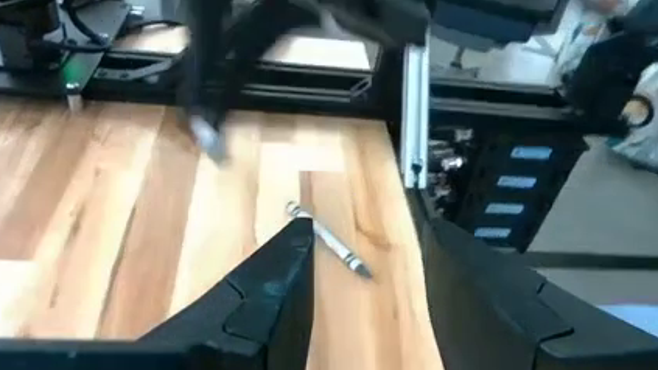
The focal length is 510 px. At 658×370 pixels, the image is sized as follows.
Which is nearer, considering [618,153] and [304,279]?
[304,279]

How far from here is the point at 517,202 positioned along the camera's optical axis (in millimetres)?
611

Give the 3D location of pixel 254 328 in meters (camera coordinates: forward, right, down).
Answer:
(0.062, -0.009, 0.017)

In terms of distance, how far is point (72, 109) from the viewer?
475mm

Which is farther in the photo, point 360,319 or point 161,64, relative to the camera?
point 161,64

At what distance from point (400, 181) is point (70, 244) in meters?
0.28

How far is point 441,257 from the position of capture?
3.55 inches

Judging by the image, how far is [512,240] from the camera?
65.4 centimetres

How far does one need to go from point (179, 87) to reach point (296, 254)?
0.45 meters

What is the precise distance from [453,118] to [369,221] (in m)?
0.19

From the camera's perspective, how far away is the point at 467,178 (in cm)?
58.9

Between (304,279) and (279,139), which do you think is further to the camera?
(279,139)

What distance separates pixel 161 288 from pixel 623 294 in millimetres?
1616

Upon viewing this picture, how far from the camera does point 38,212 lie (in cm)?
37.8

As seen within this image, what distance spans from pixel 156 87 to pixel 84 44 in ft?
0.32

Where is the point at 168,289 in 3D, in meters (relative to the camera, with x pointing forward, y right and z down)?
(0.345, -0.108, 0.071)

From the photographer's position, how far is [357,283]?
1.212 feet

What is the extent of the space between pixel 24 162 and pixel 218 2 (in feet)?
0.97

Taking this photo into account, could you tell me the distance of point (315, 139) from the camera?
0.49 meters

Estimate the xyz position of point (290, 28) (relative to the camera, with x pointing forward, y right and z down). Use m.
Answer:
(0.231, -0.018, -0.073)

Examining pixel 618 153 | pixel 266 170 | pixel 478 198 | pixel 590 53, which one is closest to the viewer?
pixel 266 170

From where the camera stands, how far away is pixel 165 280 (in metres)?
0.35

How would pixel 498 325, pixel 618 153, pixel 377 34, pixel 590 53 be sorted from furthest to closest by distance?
pixel 618 153
pixel 590 53
pixel 377 34
pixel 498 325
